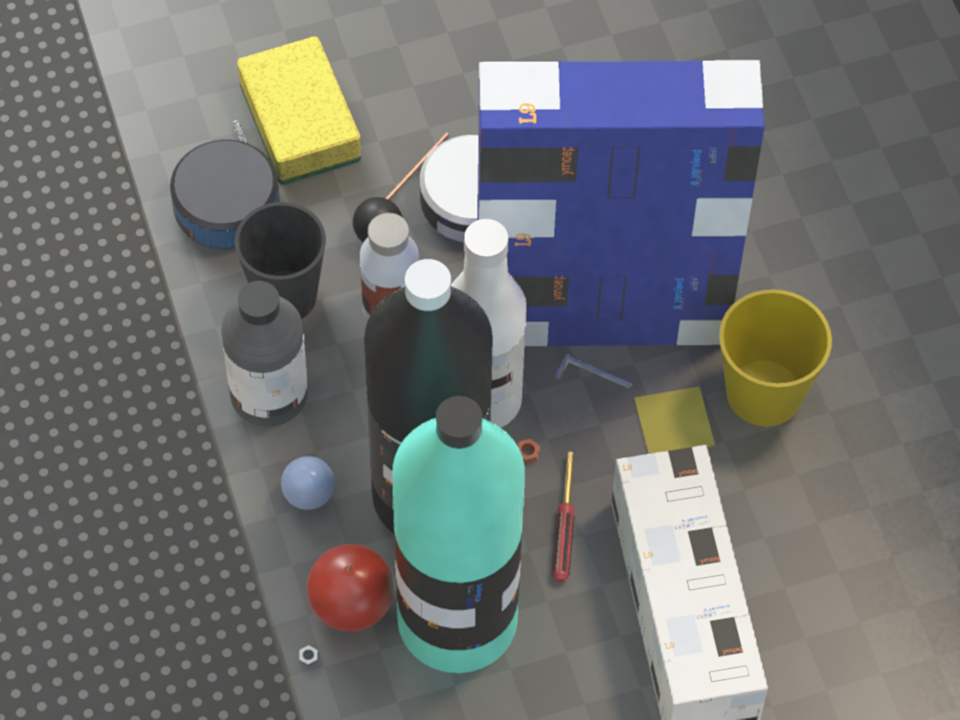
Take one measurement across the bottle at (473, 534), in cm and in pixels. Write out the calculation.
Actual size ~ 8.5 cm
Edge pixels: (395, 534), (521, 534)
Size in the image = 521 - 395 = 126 px
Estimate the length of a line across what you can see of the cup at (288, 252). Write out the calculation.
Actual size ~ 7.3 cm
Edge pixels: (241, 221), (320, 274)
Size in the image = sqrt((320 - 241)**2 + (274 - 221)**2) = 95 px
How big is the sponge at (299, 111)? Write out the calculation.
Actual size ~ 11.2 cm
Edge pixels: (274, 48), (324, 172)
Size in the image = sqrt((324 - 274)**2 + (172 - 48)**2) = 134 px
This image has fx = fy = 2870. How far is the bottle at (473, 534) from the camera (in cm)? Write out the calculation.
Depth = focal length * actual size / size in the image = 2870 * 8.5 / 126 = 193.6 cm
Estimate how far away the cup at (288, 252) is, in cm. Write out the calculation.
Depth = focal length * actual size / size in the image = 2870 * 7.3 / 95 = 220.5 cm
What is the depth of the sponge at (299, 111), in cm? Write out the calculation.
Depth = focal length * actual size / size in the image = 2870 * 11.2 / 134 = 239.9 cm
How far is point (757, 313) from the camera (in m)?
2.166
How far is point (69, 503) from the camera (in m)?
2.961
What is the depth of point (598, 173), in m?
2.011
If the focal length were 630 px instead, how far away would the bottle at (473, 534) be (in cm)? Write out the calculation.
Depth = focal length * actual size / size in the image = 630 * 8.5 / 126 = 42.5 cm
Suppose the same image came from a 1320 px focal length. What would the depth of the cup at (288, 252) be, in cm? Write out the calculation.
Depth = focal length * actual size / size in the image = 1320 * 7.3 / 95 = 101.4 cm
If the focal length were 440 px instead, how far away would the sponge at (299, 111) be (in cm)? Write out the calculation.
Depth = focal length * actual size / size in the image = 440 * 11.2 / 134 = 36.8 cm
